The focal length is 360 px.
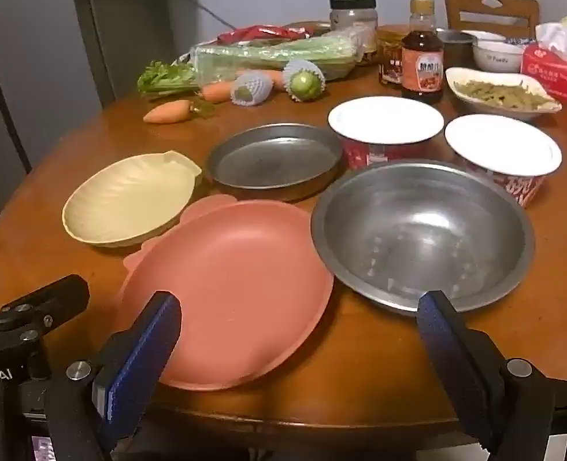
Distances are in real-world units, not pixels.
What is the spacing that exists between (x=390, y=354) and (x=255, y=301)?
9.3 centimetres

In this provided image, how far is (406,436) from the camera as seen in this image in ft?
0.531

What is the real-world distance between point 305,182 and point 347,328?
136mm

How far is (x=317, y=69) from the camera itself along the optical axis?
1.567ft

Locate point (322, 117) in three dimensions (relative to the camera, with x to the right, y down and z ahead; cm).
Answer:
(5.1, -14.8, 45.3)

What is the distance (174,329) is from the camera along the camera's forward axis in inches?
4.26

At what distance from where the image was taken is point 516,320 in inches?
7.43

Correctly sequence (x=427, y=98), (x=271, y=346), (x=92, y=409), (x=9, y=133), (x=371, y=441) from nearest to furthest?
(x=92, y=409) → (x=371, y=441) → (x=271, y=346) → (x=427, y=98) → (x=9, y=133)

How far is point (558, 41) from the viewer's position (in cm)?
39.3

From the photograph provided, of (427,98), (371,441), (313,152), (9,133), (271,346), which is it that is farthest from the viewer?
(9,133)

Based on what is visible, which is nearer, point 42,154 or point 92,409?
point 92,409

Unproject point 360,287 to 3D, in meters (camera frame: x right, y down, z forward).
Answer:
(0.040, 0.030, 0.180)

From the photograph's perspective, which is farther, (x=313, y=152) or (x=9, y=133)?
(x=9, y=133)

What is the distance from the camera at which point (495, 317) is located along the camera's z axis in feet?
0.640

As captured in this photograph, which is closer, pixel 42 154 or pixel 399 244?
pixel 399 244

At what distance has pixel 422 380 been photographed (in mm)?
176

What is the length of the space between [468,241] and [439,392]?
121 millimetres

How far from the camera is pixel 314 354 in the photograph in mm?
201

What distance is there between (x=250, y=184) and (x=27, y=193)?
340 mm

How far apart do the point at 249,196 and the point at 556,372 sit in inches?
10.65

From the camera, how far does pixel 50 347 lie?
217 mm

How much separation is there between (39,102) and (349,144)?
3.731 feet

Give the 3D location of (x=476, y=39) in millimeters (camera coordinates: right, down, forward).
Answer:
(374, -366, 545)
